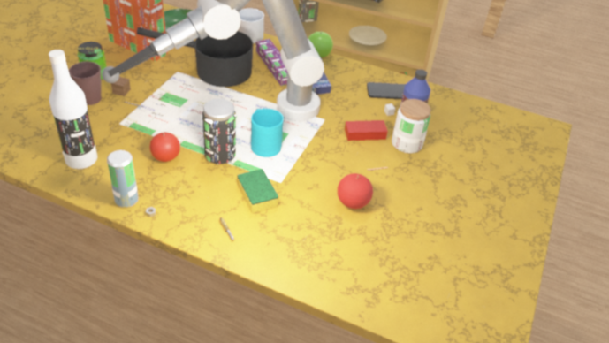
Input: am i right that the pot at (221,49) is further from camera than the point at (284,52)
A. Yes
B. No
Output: A.
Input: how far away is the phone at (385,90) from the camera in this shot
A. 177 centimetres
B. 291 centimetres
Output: A.
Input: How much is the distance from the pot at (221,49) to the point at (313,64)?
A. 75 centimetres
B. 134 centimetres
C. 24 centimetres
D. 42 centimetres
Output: D.
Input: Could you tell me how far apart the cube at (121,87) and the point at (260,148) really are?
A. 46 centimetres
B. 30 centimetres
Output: A.
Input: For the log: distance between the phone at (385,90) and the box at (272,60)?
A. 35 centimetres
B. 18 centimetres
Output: A.
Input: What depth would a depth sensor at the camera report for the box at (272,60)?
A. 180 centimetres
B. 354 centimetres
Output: A.
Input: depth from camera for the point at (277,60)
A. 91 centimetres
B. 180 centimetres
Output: B.
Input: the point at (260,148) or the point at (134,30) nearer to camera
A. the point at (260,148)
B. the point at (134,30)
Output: A.
